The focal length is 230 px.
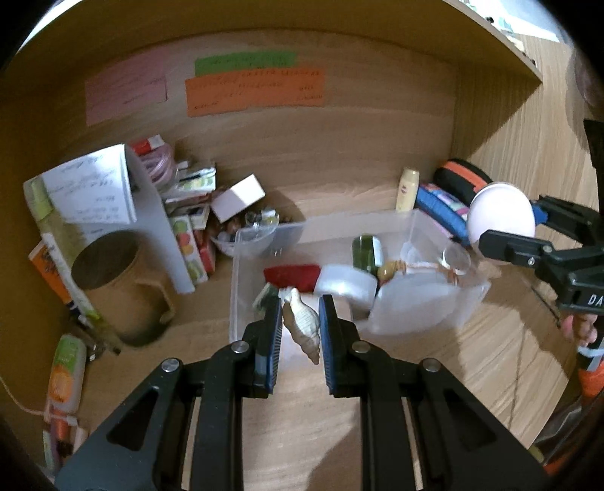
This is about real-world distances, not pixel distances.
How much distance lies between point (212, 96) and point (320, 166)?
0.696ft

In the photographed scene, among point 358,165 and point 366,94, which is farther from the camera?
point 358,165

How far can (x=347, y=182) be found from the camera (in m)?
0.414

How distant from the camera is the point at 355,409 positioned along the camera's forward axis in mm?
170

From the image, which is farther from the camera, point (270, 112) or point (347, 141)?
point (347, 141)

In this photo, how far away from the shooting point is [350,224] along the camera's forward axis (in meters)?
0.299

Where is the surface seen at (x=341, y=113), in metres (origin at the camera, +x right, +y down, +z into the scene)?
(0.065, -0.216, 0.337)

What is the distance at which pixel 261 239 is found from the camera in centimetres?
29.6

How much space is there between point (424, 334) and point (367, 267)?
107 millimetres

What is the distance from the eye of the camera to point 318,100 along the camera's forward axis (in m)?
0.314

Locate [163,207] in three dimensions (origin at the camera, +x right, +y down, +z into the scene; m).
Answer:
(-0.148, -0.039, 0.214)

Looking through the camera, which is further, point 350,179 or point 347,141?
point 350,179

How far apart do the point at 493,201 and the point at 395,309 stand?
14.1 centimetres

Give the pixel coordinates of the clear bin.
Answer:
(468,302)

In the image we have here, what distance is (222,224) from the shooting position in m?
0.306

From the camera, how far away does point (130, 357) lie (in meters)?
0.196

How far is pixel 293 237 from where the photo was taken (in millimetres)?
300

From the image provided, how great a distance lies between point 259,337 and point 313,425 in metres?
0.144
